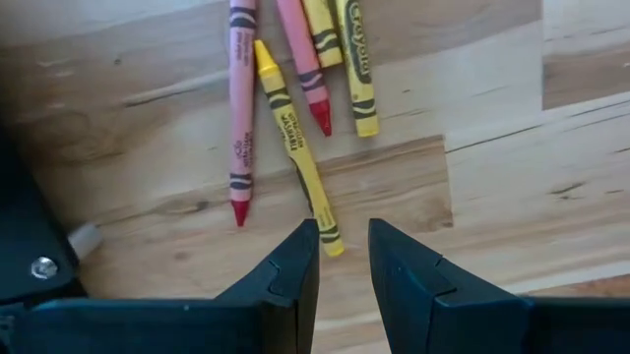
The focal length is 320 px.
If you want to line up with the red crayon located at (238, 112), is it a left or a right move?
left
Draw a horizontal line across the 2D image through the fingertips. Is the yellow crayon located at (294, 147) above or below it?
above
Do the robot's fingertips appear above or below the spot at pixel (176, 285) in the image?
above
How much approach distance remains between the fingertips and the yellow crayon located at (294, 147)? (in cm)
2.5
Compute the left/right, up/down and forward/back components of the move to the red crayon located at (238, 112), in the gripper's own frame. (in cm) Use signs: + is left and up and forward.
(4.0, 3.8, 2.6)
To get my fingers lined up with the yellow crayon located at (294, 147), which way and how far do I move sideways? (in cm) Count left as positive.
1.9
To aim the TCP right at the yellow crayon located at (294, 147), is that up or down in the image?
up
